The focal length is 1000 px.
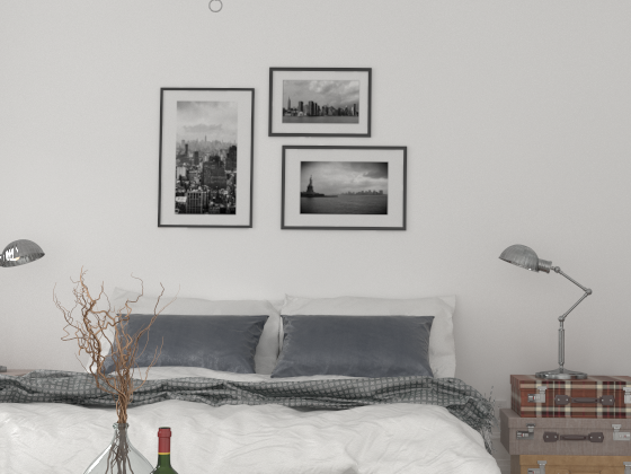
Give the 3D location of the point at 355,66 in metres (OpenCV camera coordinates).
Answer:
(0.24, -0.99, 5.83)

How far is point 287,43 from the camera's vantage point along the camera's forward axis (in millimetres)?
5880

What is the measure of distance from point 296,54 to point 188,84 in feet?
2.13

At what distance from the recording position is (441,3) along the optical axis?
5.82 metres

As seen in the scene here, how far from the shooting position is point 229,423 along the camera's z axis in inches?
137

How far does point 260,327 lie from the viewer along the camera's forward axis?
17.6 feet

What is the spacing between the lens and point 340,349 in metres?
5.04

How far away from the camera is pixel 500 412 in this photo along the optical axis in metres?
5.31

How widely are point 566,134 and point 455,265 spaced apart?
3.24ft

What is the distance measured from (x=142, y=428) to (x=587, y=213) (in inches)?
124

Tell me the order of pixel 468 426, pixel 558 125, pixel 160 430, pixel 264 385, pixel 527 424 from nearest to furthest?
pixel 160 430 → pixel 468 426 → pixel 264 385 → pixel 527 424 → pixel 558 125

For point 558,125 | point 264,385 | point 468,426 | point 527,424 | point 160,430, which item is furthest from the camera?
point 558,125

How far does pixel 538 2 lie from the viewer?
18.9ft

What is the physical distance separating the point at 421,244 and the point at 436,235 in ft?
0.32

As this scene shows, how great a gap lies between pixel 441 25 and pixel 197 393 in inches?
114

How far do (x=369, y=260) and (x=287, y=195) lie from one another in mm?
597

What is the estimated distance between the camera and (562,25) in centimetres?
574

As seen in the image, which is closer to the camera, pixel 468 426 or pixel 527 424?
pixel 468 426

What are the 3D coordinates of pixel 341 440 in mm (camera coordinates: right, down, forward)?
(89, 686, 3351)

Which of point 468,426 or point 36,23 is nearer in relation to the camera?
point 468,426

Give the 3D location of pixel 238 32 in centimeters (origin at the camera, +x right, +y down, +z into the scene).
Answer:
(-44, -119, 591)

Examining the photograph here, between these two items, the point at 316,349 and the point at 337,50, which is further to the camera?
the point at 337,50

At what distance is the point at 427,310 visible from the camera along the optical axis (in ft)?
17.8
